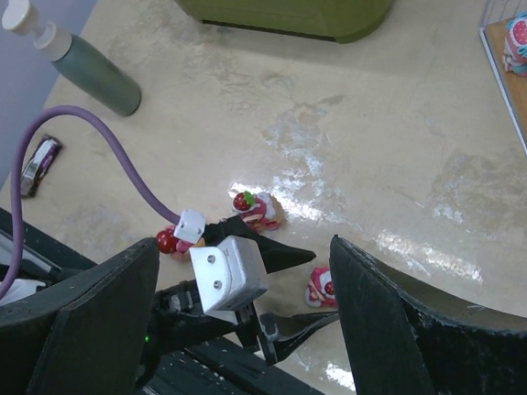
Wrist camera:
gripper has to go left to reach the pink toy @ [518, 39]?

No

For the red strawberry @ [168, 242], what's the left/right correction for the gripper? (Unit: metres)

0.095m to the left

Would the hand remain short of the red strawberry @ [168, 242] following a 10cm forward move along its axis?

Yes

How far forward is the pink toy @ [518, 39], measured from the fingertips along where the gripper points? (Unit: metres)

0.255m

